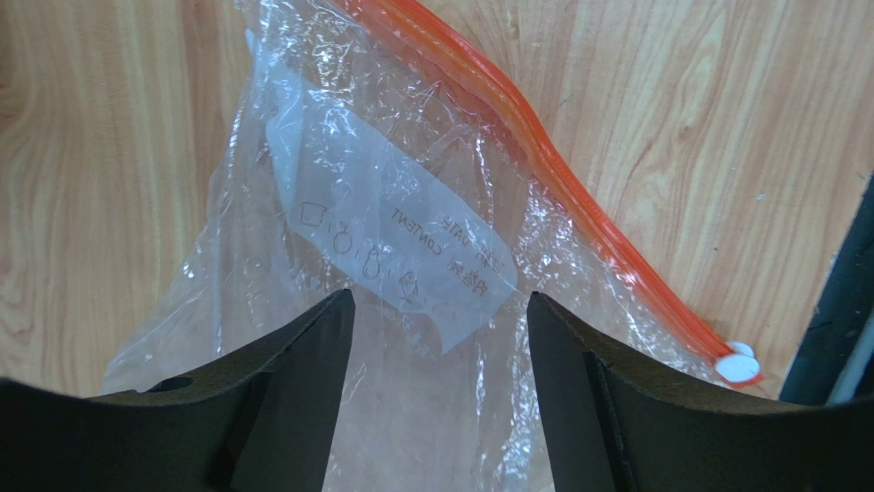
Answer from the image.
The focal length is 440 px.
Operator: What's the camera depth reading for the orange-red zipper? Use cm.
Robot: 16.4 centimetres
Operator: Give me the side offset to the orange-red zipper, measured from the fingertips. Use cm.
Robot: left 1.7 centimetres
